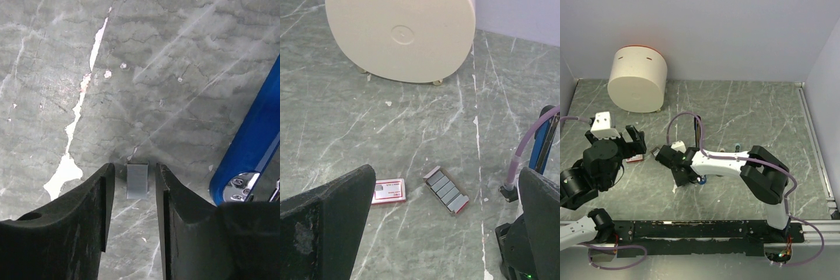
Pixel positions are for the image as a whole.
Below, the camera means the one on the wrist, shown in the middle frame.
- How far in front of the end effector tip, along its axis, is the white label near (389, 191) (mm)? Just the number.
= 110
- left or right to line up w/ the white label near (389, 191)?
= left
